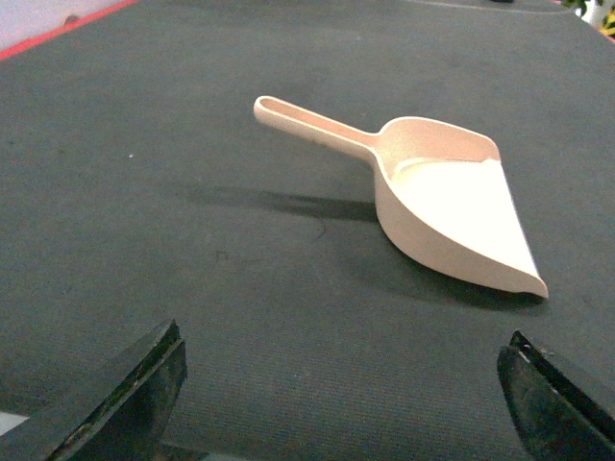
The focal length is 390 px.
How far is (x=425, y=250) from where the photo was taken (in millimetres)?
340

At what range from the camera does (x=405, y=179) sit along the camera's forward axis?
0.45 metres

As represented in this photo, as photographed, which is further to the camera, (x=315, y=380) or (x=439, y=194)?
(x=439, y=194)

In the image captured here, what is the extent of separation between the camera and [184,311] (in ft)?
1.00

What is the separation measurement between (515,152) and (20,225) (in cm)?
58.3

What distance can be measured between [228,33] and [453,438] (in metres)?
1.03

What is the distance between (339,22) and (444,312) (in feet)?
3.35

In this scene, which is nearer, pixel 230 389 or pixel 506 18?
pixel 230 389

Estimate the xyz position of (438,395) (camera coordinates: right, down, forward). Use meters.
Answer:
(0.083, 0.107, 0.265)

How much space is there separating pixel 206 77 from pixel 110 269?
49.5cm

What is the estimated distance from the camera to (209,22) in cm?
106.7

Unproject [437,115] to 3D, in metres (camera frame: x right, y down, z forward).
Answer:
(0.189, -0.196, 0.607)

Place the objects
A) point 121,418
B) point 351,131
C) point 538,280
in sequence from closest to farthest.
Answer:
point 121,418
point 538,280
point 351,131

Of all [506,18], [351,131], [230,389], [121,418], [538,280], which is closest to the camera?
[121,418]

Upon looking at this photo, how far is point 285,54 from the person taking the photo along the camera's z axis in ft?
2.76

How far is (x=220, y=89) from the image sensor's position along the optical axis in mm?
662

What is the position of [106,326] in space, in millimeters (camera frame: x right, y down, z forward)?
(-161, 66, 294)

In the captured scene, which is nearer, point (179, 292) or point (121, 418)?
point (121, 418)

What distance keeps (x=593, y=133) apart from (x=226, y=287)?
0.57m

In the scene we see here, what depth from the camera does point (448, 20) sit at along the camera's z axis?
111.0 cm

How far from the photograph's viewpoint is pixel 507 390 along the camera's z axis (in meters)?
0.10

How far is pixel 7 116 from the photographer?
0.54m

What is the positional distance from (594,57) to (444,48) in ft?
1.07
